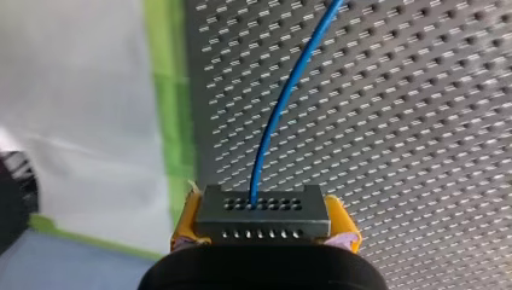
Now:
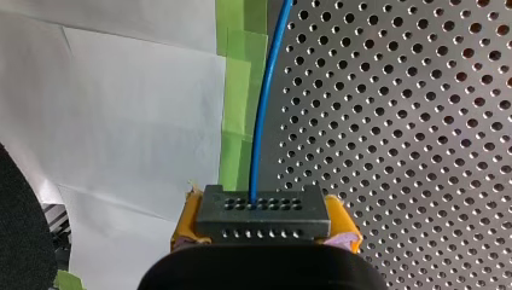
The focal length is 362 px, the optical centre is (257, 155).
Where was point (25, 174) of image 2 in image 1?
out of view
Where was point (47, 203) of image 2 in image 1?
[8, 150]
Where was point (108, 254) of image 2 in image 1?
[73, 197]
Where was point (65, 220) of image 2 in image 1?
[31, 166]
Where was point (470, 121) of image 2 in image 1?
[390, 54]
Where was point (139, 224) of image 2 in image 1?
[96, 167]
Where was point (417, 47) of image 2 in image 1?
out of view
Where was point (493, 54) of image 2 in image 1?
out of view
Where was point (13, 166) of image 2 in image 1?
out of view
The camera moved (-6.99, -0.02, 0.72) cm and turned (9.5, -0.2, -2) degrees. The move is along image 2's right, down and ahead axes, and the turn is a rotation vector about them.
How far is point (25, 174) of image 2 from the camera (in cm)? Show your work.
Same point in image 1: out of view, so can't triangulate
Estimated depth ≈ 55.4 cm
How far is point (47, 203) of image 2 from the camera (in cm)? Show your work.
Same point in image 1: (8, 150)
Lens distortion: small
With the camera's turn undone = (8, 150) rotated by (-9.5, 0.2, 2) degrees = (7, 202)
Disparity in x = 7 − 47 = -40 px
Pixels from centre = 7 − 257 = -250 px
Depth = (focal length × move right − pixels from centre × move ahead) ÷ disparity = (362 × (-6.99) − (-250) × 0.72) ÷ (-40) = (-2530.38 − (-180)) ÷ (-40) = -2350.38 ÷ (-40) = 58.8 cm
